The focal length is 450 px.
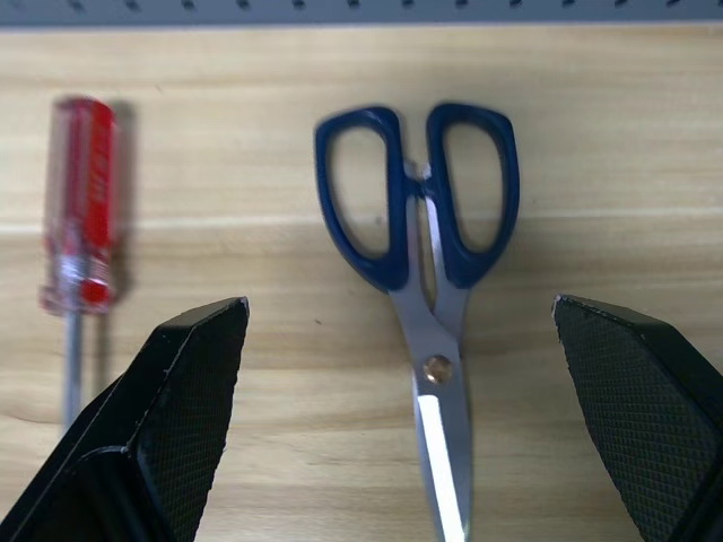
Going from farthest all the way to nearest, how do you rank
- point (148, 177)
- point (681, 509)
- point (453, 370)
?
point (148, 177)
point (453, 370)
point (681, 509)

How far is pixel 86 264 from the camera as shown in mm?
165

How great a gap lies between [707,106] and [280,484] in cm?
24.1

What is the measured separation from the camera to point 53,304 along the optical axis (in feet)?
0.538

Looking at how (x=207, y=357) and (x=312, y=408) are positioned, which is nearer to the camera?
(x=207, y=357)

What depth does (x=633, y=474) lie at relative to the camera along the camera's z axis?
0.073 meters

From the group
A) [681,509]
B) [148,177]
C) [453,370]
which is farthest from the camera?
[148,177]

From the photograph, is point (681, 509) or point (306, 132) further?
point (306, 132)

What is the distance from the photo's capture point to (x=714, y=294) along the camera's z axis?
17.6 centimetres

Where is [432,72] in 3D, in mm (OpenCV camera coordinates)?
(33, -92, 202)

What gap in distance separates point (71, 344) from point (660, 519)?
0.600ft

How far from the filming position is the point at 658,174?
0.613ft

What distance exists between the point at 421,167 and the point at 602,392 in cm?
12.4

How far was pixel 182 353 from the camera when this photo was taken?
2.75 inches

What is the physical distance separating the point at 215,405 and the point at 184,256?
0.116 metres

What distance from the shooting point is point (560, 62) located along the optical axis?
0.660ft

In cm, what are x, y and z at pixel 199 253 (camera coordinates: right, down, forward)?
(-6.6, -0.8, 18.3)

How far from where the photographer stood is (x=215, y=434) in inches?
3.14

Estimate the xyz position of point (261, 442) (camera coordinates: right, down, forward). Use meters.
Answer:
(-0.036, 0.062, 0.163)

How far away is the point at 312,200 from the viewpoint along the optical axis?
0.188 m

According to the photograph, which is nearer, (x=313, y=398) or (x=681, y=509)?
(x=681, y=509)

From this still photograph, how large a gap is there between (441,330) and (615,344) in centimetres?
8.5

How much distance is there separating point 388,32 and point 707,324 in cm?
18.7
